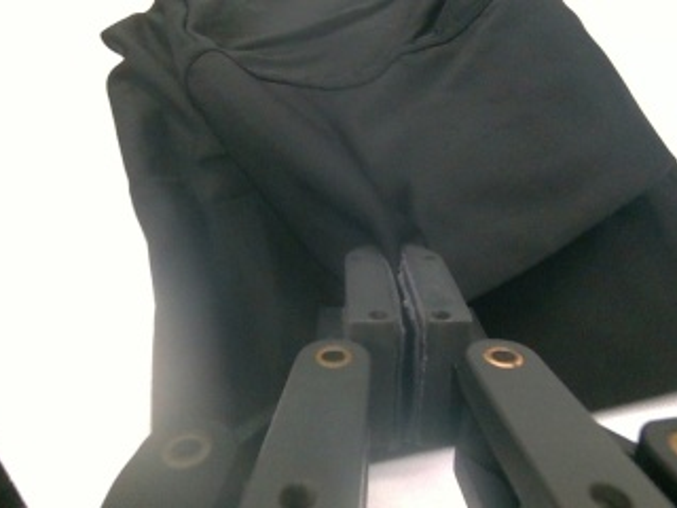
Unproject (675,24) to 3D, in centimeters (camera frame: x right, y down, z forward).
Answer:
(16.6, -11.3, 22.1)

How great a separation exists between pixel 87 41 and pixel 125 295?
0.184 meters

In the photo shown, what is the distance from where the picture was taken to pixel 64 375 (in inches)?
6.74

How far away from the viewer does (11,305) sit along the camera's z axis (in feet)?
0.624

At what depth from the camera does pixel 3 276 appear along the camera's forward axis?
0.198 m

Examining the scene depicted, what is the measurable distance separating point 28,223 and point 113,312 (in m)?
0.071

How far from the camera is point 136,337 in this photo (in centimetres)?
17.5

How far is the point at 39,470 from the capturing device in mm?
155

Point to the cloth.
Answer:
(430, 128)

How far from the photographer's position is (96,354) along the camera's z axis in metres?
0.174

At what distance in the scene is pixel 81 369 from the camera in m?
0.172

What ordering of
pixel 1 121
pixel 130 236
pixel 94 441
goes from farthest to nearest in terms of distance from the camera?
pixel 1 121 → pixel 130 236 → pixel 94 441

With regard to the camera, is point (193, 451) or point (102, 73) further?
point (102, 73)

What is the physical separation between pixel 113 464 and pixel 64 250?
0.096 m

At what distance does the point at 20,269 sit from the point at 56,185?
0.150 feet

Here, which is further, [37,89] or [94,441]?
[37,89]

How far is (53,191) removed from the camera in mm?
219

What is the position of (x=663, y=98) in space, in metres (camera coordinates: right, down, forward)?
(0.143, -0.069, 0.198)
